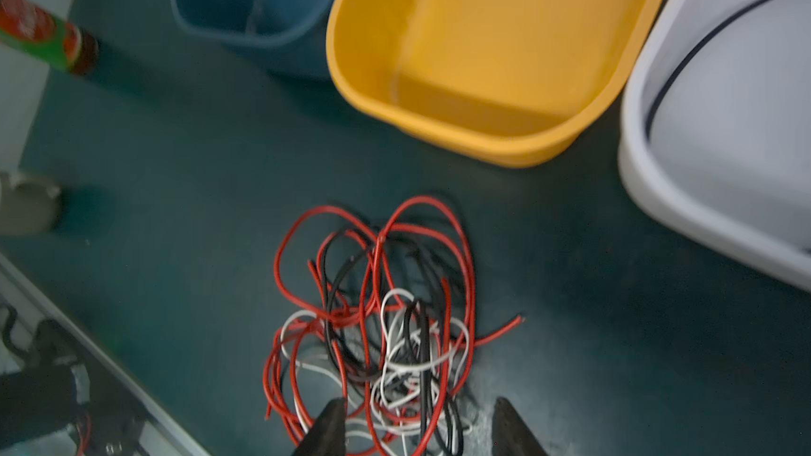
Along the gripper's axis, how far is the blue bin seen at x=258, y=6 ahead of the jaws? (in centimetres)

about 30.0 cm

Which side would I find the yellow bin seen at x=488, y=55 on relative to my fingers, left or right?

right

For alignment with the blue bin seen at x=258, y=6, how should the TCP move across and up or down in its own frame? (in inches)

left: 5.8 in, up: 5.4 in

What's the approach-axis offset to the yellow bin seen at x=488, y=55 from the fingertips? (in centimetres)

about 19.3 cm

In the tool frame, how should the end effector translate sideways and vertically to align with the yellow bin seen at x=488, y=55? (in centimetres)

right: 5.4 cm, up: 9.6 cm

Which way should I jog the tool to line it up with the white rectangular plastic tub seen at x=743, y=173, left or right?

right

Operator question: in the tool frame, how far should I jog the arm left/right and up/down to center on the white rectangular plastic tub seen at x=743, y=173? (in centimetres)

right: 17.7 cm, up: 4.1 cm

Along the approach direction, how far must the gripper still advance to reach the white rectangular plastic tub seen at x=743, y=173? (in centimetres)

about 10.5 cm

